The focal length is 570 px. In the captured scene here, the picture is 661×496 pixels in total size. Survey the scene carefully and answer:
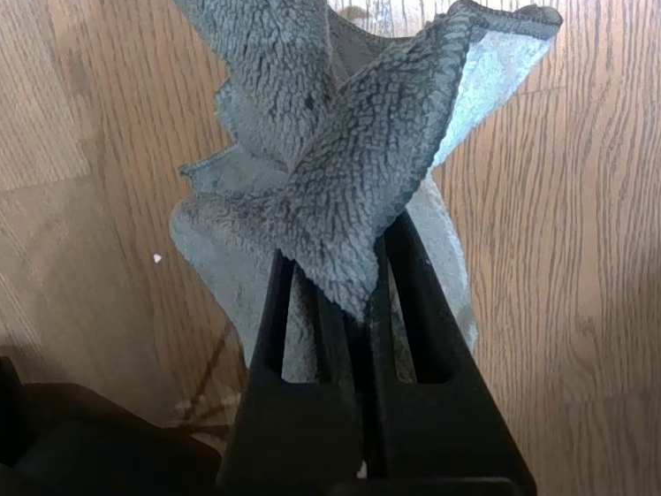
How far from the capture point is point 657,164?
47.3 cm

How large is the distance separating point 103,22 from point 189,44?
0.064 metres

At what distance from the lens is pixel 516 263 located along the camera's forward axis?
1.679 feet

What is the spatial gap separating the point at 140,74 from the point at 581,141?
344 millimetres

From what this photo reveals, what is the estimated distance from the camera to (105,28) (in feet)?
1.335

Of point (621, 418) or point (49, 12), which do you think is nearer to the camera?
point (49, 12)

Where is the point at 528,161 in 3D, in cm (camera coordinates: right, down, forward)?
(15.6, -6.8, 46.4)

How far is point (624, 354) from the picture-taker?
565 mm

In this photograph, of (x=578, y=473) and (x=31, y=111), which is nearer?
(x=31, y=111)

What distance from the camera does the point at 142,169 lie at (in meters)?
0.453

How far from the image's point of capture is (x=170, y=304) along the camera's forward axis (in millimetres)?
508

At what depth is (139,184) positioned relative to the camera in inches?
18.05

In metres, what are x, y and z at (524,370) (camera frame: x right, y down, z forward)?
(0.185, 0.118, 0.571)

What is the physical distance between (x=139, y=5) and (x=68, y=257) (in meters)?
0.222

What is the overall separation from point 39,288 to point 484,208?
0.393 m

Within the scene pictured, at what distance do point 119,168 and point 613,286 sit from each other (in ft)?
1.438

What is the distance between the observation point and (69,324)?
1.697ft

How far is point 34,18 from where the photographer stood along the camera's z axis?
40.2 centimetres

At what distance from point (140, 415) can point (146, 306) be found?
0.128m

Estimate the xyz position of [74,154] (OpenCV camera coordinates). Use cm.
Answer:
(-20.6, -7.5, 44.7)
